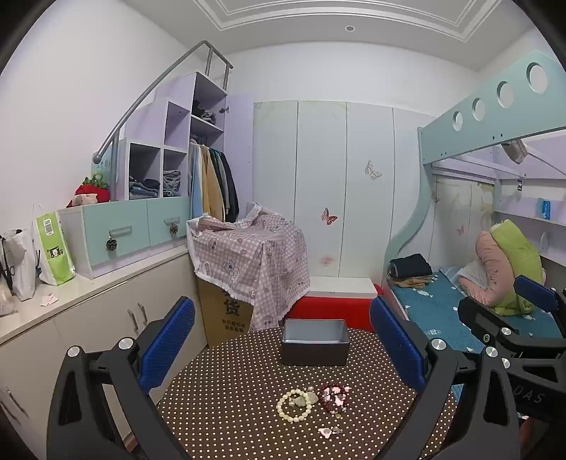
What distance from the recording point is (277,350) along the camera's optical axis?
476mm

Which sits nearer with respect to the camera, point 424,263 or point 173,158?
point 173,158

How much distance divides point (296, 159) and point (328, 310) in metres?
1.195

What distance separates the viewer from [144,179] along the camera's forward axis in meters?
1.042

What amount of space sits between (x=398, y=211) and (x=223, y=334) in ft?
5.221

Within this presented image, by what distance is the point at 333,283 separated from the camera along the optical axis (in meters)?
1.670

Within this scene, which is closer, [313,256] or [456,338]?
[456,338]

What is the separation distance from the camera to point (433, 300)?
1.162m

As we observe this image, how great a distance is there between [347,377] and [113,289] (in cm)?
83.8

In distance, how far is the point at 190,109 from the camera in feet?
3.845

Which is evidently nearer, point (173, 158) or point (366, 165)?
point (173, 158)

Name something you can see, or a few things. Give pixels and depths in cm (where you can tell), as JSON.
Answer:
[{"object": "cream bead bracelet", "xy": [294, 405]}, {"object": "grey box", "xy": [314, 348], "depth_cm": 40.7}]

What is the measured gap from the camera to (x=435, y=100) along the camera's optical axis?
4.406ft

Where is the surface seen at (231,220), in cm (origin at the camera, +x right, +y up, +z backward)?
(-40.2, 12.6, -166.2)

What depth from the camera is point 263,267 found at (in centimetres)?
105.7

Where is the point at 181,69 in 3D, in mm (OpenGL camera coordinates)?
(-933, 1527, -1396)

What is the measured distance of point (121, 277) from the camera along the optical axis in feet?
2.260

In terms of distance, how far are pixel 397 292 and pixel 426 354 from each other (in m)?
1.536
